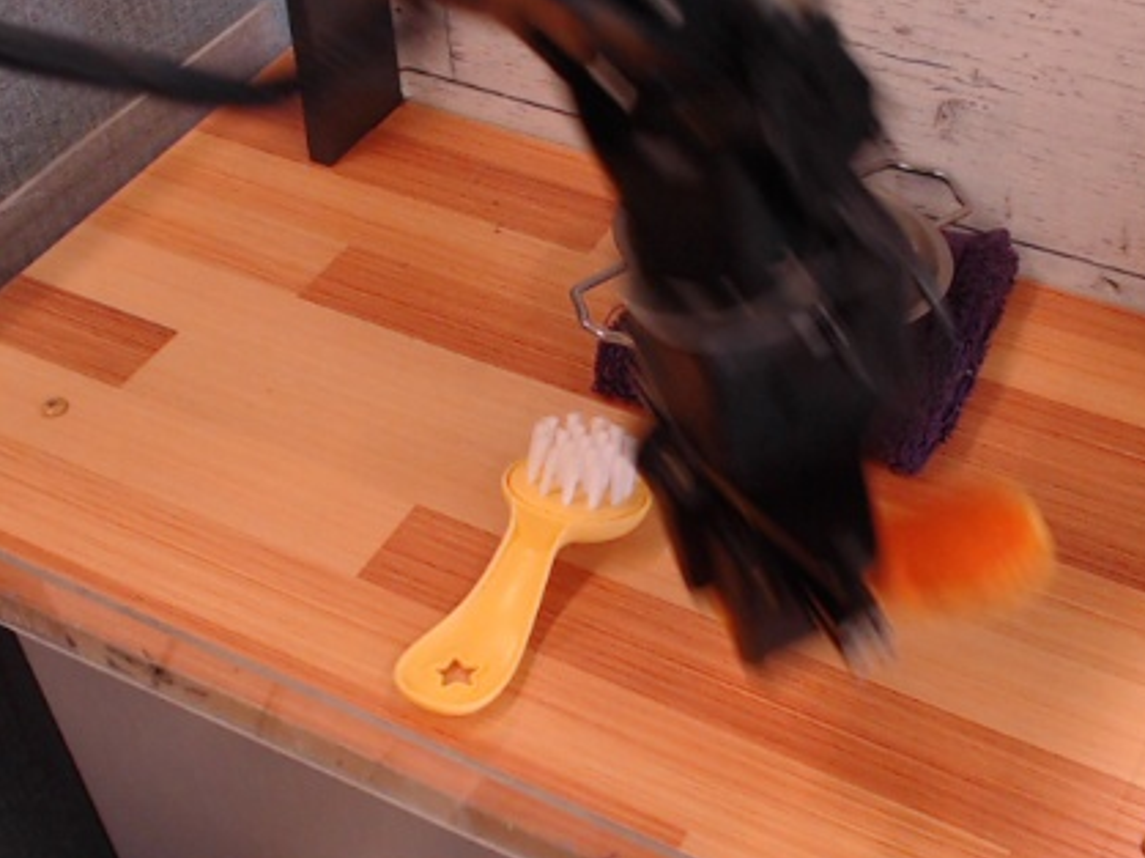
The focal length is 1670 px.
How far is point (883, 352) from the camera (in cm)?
34.2
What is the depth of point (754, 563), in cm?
34.6
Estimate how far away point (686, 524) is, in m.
0.389
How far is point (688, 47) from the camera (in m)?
0.258
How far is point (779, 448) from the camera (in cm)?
34.5
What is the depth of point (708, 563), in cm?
40.1
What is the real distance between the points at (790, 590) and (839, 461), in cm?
3.0
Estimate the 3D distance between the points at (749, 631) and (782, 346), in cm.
7.1
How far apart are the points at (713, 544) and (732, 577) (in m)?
0.040
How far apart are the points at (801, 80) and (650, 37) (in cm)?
6.6
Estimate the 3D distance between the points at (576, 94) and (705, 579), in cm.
14.2
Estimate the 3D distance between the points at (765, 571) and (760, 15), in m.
0.123
